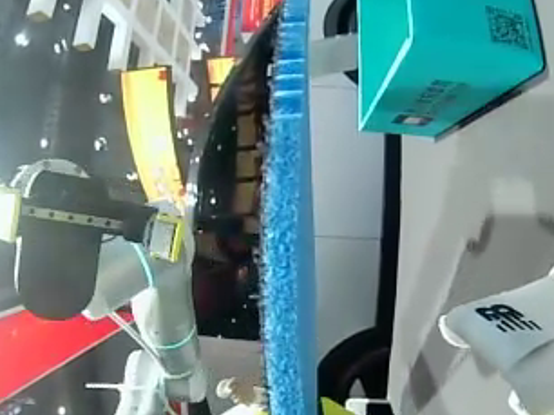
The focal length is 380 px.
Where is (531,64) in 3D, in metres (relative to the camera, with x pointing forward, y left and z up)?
(0.294, -0.239, 0.149)

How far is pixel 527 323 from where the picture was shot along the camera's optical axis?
104mm

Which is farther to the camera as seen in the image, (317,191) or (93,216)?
(317,191)

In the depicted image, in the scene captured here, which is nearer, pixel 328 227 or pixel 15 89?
pixel 328 227

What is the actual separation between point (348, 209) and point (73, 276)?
7.794 ft

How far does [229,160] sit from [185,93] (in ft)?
15.274

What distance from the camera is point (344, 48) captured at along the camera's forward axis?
0.766 metres

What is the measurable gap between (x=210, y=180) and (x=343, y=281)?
116.0cm

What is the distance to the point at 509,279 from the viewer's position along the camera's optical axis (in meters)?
0.364

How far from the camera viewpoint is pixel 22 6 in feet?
14.872

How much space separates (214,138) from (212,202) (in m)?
0.450

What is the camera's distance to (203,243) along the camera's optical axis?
8.830ft

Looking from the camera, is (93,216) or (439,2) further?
(439,2)

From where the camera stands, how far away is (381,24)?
2.096 feet

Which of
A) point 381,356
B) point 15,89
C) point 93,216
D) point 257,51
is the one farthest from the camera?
point 15,89

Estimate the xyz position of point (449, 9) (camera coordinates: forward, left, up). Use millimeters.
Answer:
(295, -153, 188)

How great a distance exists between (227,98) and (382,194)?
1275mm

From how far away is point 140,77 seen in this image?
634.1 cm

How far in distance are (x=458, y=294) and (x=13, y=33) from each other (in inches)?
258.99

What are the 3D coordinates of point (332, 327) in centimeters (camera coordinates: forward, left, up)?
(251.6, -37.7, -81.3)

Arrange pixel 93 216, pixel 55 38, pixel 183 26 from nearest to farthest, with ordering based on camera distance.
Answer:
pixel 93 216 < pixel 55 38 < pixel 183 26

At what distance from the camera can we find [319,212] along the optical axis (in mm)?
2565

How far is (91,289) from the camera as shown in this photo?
0.885 feet
